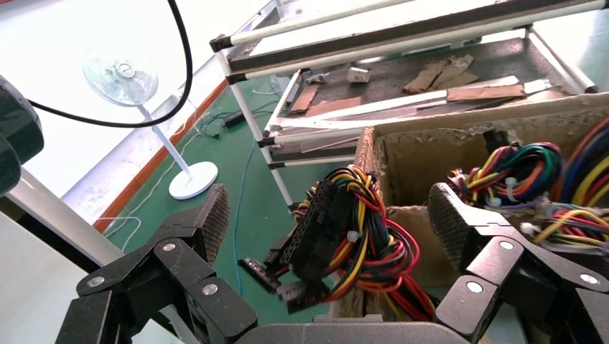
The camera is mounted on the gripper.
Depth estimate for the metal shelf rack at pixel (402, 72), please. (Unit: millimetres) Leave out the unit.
1474
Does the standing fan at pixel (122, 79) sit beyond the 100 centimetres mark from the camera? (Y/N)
Y.
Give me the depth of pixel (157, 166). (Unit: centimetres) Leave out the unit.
231.8
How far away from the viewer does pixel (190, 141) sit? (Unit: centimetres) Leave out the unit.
248.7
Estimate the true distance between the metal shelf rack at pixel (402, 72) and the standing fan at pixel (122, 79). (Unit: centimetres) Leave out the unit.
138.3
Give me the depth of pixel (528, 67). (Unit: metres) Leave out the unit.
1.207
